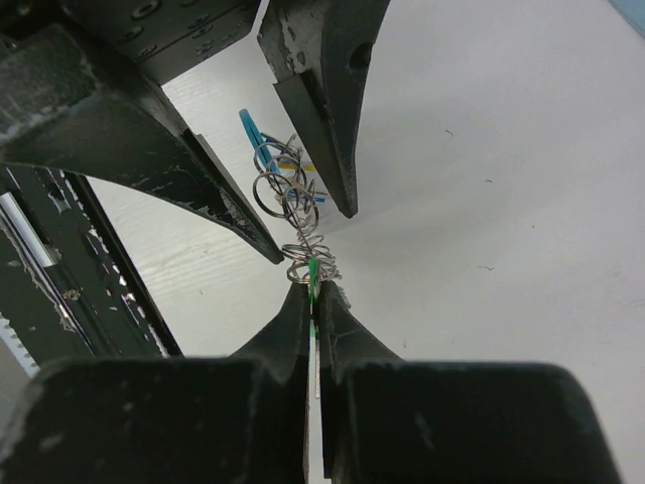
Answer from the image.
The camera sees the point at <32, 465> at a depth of 2.9 cm.
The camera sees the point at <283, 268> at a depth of 36.4 cm.
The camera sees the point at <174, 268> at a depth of 35.7 cm.
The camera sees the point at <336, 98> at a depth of 10.7 cm.
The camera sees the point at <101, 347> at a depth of 36.8 cm.
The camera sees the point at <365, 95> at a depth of 32.9 cm.
